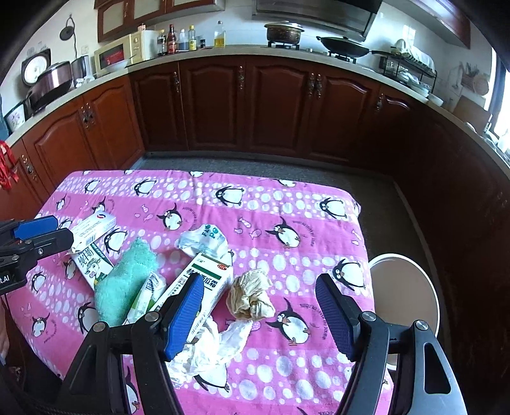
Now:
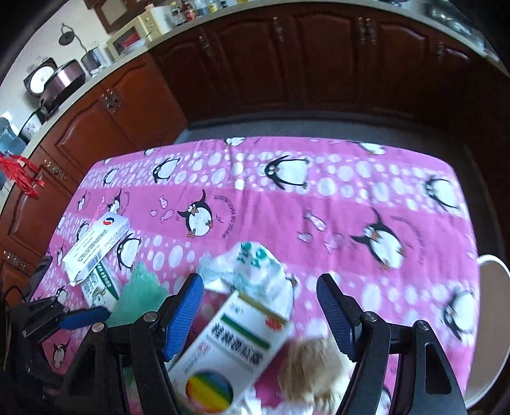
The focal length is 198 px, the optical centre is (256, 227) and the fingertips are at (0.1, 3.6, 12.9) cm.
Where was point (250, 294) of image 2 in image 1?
[208, 255]
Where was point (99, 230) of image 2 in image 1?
[94, 221]
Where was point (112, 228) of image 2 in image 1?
[104, 220]
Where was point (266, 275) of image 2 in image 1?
[217, 244]
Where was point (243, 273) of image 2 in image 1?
[204, 242]
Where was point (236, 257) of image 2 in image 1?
[201, 232]
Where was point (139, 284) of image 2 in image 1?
[136, 250]
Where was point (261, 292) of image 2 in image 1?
[214, 254]
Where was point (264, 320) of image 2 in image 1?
[216, 265]
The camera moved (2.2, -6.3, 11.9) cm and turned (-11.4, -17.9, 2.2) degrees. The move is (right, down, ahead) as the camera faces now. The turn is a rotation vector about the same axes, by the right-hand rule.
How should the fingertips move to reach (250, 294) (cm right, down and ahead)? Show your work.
In image 1: (208, 255)
Lens distortion: small
Corrected for the turn = (208, 255) rotated by (11.4, 17.9, -2.2) degrees = (271, 215)
Disparity in y = 215 - 294 = -79 px
Pixels from centre = 215 - 227 = -12 px
Depth = (focal length * move down - pixels from centre * move ahead) / disparity = (198 * (-6.3) - (-12) * 11.9) / (-79) = (-1247.4 - (-142.8)) / (-79) = -1104.6 / (-79) = 14.0 cm
Right of the camera ≈ -0.5 cm
Down from the camera ≈ 5.0 cm
From the fingertips = (right, down, depth) - fingertips = (-0.5, 5.0, 14.0) - (0.1, 3.6, 12.9) = (-0.6, 1.4, 1.1) cm
If I closed now, would that point be between the fingertips? maybe
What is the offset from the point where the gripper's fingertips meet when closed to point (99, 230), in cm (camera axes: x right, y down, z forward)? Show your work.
In image 1: (94, 221)
Lens distortion: too large to triangulate
Depth by eye ≈ 19.9 cm
Right of the camera ≈ -20.8 cm
Down from the camera ≈ 0.5 cm
From the fingertips = (right, down, depth) - fingertips = (-20.8, 0.5, 19.9) - (0.1, 3.6, 12.9) = (-20.9, -3.1, 7.0) cm
If I closed now, would that point be between the fingertips? no
